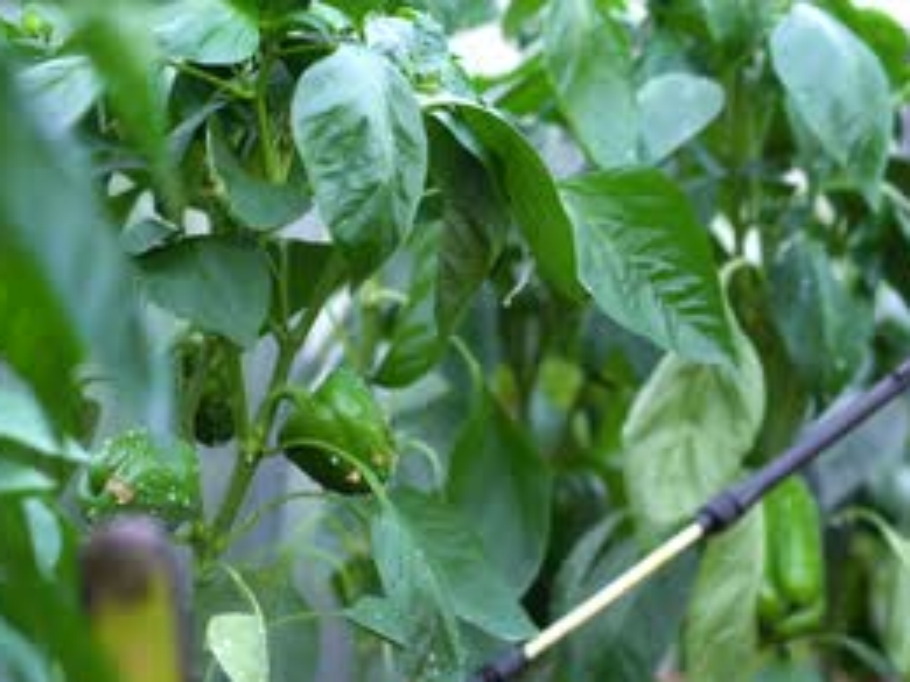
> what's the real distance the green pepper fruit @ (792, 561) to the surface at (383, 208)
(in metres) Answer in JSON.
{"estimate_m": 0.633}
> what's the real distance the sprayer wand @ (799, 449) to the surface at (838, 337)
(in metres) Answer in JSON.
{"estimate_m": 0.160}
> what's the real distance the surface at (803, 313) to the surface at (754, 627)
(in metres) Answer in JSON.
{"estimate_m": 0.239}
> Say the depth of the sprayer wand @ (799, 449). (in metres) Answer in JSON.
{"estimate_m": 2.221}
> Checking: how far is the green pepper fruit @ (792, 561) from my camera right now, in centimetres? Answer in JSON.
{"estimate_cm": 237.7}
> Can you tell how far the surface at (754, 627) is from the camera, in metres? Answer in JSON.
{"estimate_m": 2.335}
